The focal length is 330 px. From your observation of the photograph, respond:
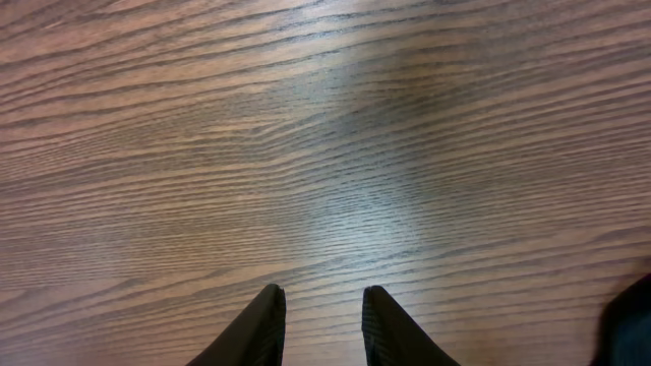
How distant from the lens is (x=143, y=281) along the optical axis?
0.24m

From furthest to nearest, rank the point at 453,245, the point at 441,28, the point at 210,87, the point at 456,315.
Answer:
the point at 456,315, the point at 453,245, the point at 210,87, the point at 441,28

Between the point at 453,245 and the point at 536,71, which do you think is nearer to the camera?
the point at 536,71

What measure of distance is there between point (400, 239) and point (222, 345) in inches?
5.77

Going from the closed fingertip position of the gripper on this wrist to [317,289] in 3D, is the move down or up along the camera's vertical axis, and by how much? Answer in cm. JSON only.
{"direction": "down", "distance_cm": 3.7}

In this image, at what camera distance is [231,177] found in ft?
0.62

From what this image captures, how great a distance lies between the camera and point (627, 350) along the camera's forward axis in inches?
7.30

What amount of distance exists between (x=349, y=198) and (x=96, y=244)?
0.18 metres

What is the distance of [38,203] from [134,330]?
0.13m

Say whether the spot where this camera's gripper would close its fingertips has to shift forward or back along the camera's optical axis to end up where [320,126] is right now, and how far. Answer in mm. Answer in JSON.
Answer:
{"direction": "forward", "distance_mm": 73}

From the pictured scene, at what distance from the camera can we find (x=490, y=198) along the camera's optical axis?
0.17 metres

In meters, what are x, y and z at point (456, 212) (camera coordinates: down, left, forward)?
(0.017, -0.073, 0.179)

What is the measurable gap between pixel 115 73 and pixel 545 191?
230mm

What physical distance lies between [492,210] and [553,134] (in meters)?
0.05

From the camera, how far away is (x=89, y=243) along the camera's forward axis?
232 millimetres

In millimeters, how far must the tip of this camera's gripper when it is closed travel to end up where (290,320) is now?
160

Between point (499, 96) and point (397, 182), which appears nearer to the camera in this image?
point (499, 96)

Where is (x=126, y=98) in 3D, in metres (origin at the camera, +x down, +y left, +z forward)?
(-0.045, 0.106, 0.177)

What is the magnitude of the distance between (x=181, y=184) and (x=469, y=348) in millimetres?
218

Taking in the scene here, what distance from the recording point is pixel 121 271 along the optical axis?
24.1 centimetres

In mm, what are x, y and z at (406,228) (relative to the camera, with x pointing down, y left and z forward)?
(27, -48, 188)

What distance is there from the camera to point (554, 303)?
0.20 metres

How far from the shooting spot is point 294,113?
0.17m

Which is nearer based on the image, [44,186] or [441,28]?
[441,28]

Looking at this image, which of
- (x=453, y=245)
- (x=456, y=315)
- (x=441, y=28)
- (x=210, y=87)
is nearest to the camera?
(x=441, y=28)

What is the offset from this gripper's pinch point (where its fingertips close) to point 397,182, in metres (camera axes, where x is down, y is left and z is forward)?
(-0.034, -0.040, 0.081)

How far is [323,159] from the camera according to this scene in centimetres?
17.6
